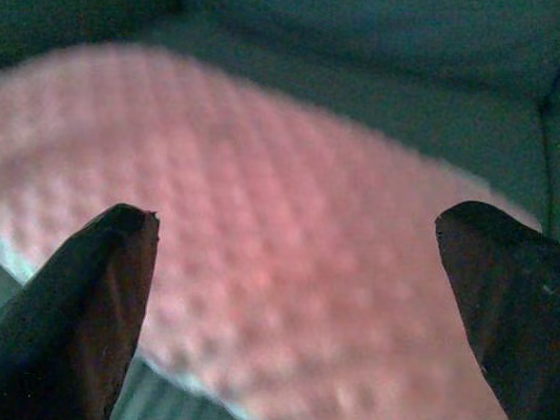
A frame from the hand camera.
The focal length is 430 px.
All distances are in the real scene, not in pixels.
Between the point at (37,316) and the point at (343,379), the distance is 12.3 cm.
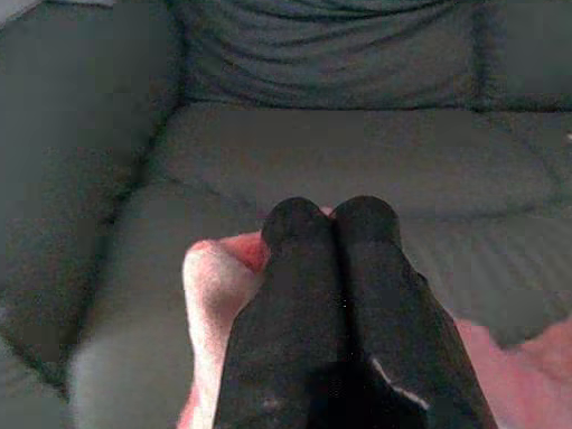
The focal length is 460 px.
Between the point at (281,100) and the point at (50,188), the distance is 42.1 cm.
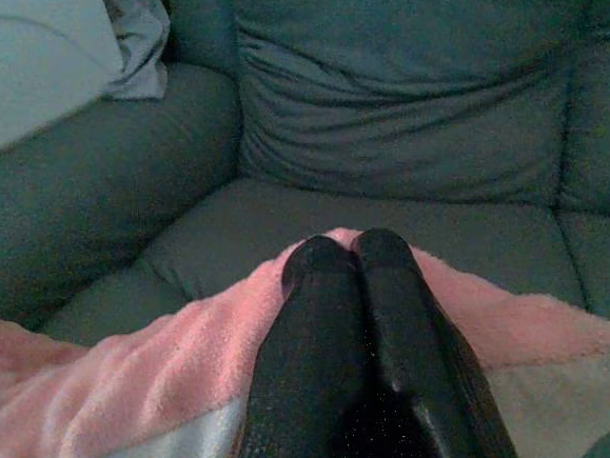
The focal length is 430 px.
Between the point at (225,143) and the point at (458,152), the distance is 37.1 cm.
